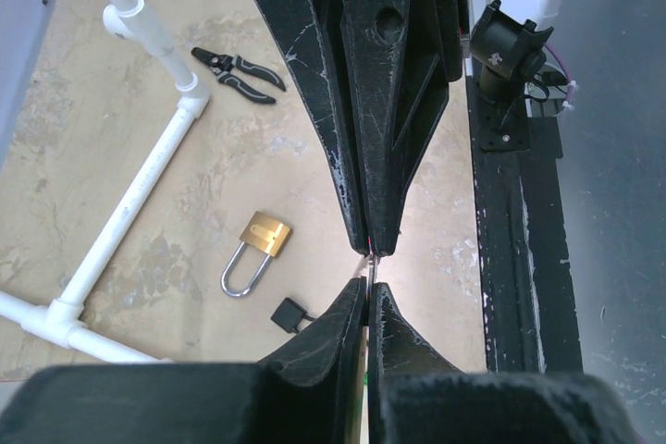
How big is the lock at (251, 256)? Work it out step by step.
Physical span ~ 11.7 cm
Opposite edges: (227, 295), (275, 219)
Apparent span = sqrt((275 - 227)**2 + (295 - 219)**2) = 90 px
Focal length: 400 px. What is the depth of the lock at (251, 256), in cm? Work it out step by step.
Depth = focal length * physical span / apparent span = 400 * 11.7 / 90 = 52.0 cm
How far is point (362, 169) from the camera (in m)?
0.137
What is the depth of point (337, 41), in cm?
12.3
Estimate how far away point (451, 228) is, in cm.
53.2
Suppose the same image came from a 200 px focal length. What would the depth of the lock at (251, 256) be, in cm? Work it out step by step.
Depth = focal length * physical span / apparent span = 200 * 11.7 / 90 = 26.0 cm
